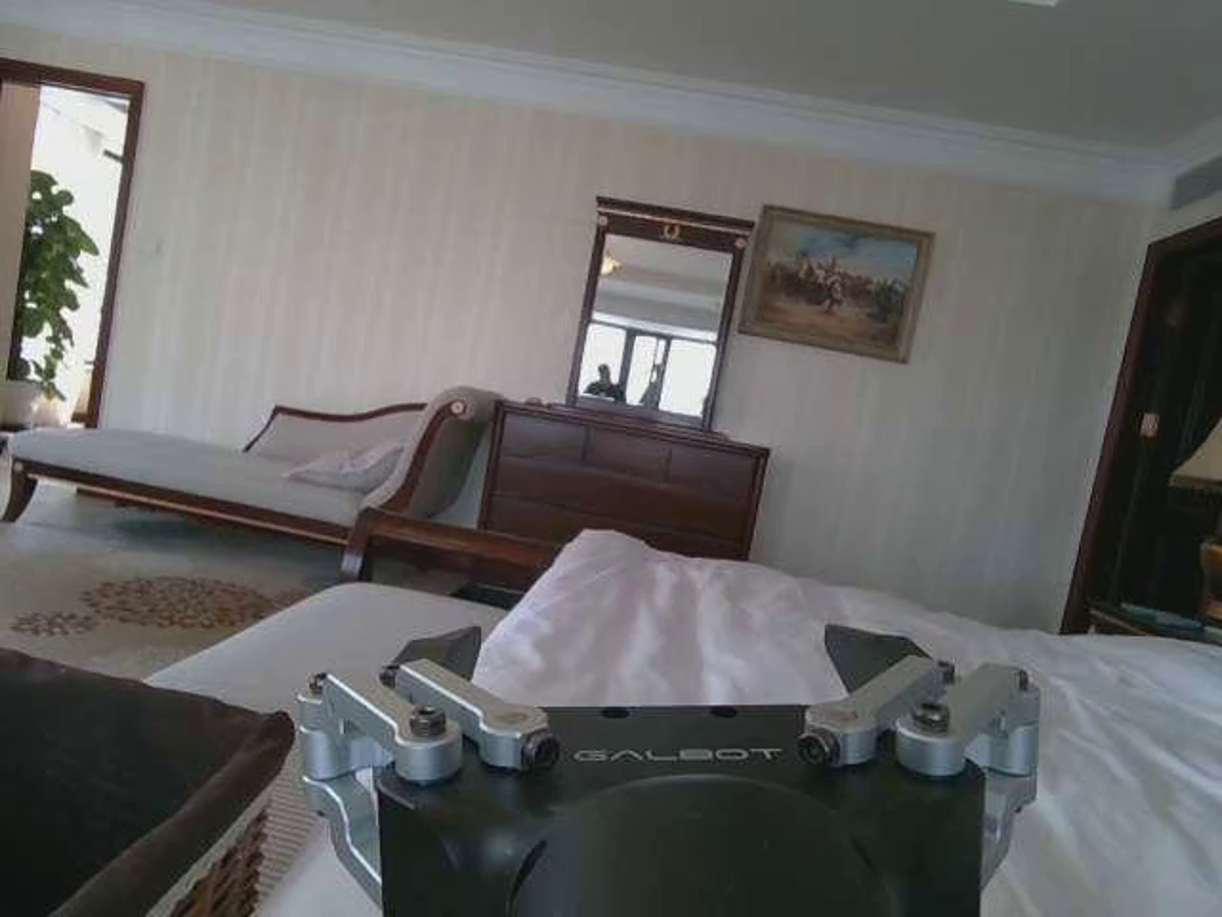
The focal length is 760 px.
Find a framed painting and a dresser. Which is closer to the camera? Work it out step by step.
Framed painting: pixel (833, 281), depth ~ 345.3 cm
Dresser: pixel (569, 469), depth ~ 311.2 cm
Compare the depths: 311.2 < 345.3
Closer: dresser
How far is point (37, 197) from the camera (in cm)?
405.4
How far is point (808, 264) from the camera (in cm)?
345.6
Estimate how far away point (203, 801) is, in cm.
40.0
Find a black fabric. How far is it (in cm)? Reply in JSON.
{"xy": [125, 774], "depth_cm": 48.8}
